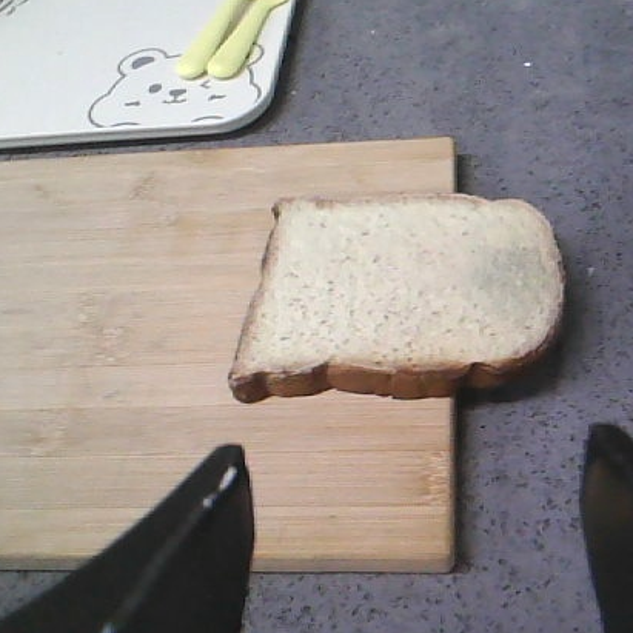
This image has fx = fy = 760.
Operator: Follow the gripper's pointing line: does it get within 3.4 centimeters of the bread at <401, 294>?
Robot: No.
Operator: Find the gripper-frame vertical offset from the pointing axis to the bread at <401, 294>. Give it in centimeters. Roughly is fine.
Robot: 5 centimeters down.
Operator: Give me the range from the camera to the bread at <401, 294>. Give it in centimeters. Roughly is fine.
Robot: 33 centimeters.
